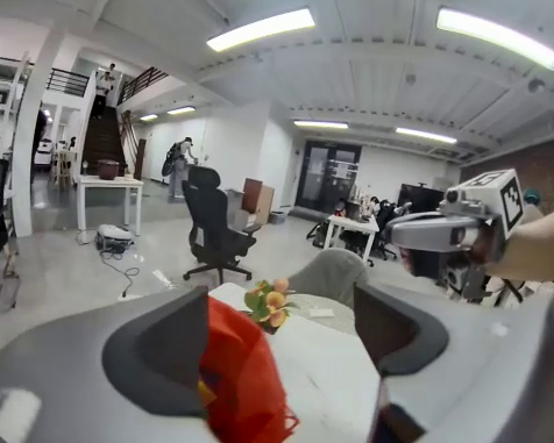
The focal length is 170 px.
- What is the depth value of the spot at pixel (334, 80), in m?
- 2.25 m
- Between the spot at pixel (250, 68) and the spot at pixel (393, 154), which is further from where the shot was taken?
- the spot at pixel (393, 154)
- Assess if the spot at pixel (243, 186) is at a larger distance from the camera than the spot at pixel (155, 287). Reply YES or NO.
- YES
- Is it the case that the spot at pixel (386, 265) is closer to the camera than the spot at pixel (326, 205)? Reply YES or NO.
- YES
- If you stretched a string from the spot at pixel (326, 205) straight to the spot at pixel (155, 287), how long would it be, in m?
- 4.65 m
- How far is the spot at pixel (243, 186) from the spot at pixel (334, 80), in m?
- 2.71 m
